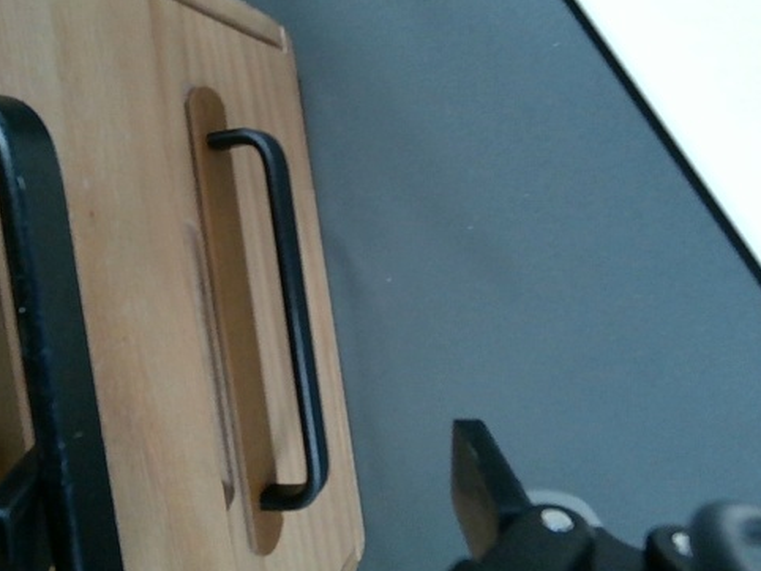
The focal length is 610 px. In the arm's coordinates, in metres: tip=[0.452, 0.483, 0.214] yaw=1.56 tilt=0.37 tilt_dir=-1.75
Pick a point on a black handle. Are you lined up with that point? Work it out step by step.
Black handle: at (281, 496)
Going straight down, the gripper lands at: (426, 281)
Gap right in the image ≈ -0.040 m
Gap up in the image ≈ -0.075 m
Image right, in the arm's axes = (cos(yaw), sin(yaw)) = (cos(1.56), sin(1.56)) = (0.011, 1.000)
Image up, in the arm's axes = (-sin(yaw), cos(yaw)) = (-1.000, 0.011)
Move = gap right · image right + gap up · image up = -0.040 · (0.011, 1.000) + (-0.075) · (-1.000, 0.011) = (0.075, -0.041) m
Goal = tip + move = (0.452, 0.483) + (0.075, -0.041) = (0.527, 0.442) m
Distance to move = √(0.075² + (-0.041)²) = 0.085 m
Lined up (within 0.02 m)? 0.085 ≥ 0.02, so no
